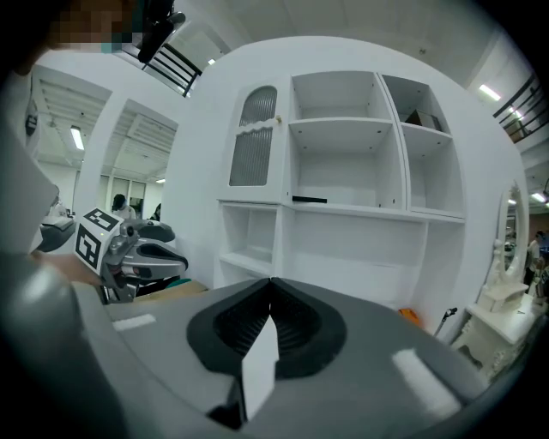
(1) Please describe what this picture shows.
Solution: A wide-angle view from a gripper shows a white cabinet with shelves against a white wall, with a second gripper-like device bearing a black-and-white marker on the left and a white vanity with a mirror on the right.
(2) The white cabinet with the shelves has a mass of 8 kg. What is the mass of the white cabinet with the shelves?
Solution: 8 kg
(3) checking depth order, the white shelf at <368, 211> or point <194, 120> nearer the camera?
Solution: The white shelf at <368, 211>
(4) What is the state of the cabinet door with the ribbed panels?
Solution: The cabinet door is shut.
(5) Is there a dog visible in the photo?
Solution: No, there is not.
